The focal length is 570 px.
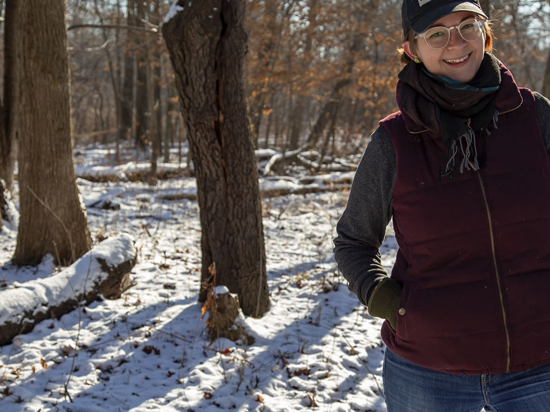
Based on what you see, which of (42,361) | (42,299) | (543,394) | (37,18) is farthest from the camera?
(37,18)

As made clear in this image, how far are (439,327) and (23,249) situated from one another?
18.8 feet

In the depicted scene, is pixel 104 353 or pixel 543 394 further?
pixel 104 353

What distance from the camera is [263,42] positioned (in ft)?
42.6

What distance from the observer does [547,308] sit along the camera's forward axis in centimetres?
162

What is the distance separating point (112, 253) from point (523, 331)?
4748 millimetres

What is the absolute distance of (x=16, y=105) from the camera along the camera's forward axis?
842 centimetres

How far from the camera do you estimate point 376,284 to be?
183cm

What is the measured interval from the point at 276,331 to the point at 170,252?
2.88m

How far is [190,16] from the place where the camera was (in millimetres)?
4564

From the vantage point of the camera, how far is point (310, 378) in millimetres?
4162

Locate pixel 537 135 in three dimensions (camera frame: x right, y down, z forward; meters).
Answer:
(0.81, -0.22, 1.74)

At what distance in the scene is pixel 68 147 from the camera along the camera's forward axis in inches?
245

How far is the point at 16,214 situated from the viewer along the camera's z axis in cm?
821

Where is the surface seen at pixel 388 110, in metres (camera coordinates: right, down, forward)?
(5.01, -4.17, 24.90)

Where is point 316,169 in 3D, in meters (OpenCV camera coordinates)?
(1.11, -0.96, 15.06)

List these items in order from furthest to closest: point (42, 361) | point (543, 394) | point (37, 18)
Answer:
point (37, 18)
point (42, 361)
point (543, 394)

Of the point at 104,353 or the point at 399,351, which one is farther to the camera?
the point at 104,353

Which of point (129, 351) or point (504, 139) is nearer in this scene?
point (504, 139)

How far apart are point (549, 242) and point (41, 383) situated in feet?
11.6

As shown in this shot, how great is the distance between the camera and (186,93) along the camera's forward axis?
475 centimetres

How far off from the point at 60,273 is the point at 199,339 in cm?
157

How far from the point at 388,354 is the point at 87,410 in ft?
8.14
